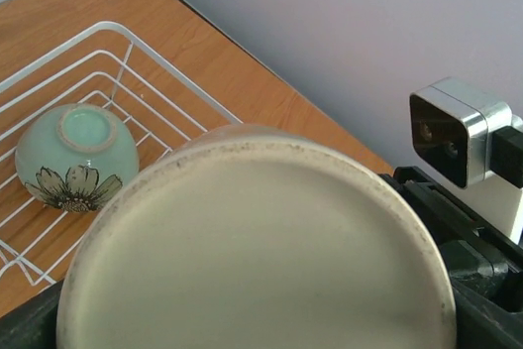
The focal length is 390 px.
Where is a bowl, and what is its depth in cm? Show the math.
Location: (75, 156)
Edges: (33, 196), (117, 118)
Span in the image = sqrt((117 - 33)^2 + (196 - 118)^2) = 115 px
Real span: about 10.8 cm
Depth = focal length * real span / span in the image = 390 * 10.8 / 115 = 36.6 cm
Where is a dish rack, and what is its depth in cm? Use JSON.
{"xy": [5, 247], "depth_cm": 34.2}
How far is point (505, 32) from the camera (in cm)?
52.2
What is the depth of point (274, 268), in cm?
7.6
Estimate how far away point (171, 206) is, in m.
0.071
